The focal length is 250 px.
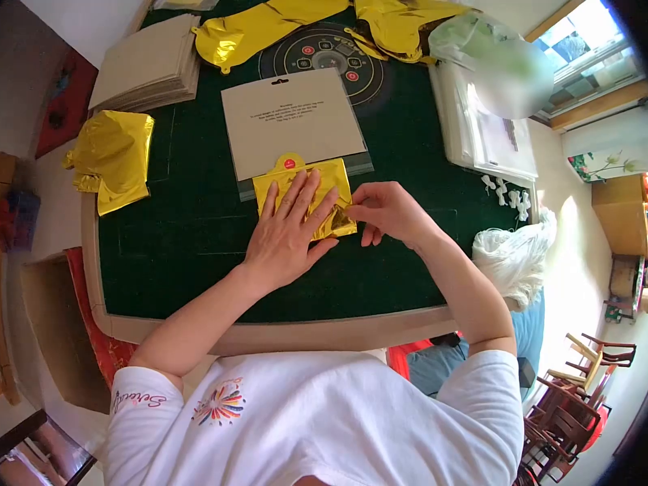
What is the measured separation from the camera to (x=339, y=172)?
32.6cm

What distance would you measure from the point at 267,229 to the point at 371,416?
0.254m

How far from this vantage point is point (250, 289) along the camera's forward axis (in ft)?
0.961

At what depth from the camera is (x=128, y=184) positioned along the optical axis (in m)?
0.278

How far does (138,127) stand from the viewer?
0.283 meters

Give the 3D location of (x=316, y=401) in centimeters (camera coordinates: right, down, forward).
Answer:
(-0.4, 17.1, 22.9)

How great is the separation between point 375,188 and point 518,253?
11.40 inches

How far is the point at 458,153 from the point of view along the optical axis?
34.6 centimetres

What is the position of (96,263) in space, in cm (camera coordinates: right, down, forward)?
(-39.0, 3.8, 29.3)

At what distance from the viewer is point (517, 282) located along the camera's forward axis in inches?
14.86

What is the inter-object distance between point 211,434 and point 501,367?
32.4 cm

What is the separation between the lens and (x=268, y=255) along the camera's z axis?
298 millimetres

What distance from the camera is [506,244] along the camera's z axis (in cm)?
35.2

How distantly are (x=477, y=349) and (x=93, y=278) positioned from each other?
62.9cm

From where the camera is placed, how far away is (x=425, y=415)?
197 millimetres

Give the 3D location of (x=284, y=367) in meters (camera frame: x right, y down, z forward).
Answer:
(-0.046, 0.157, 0.281)
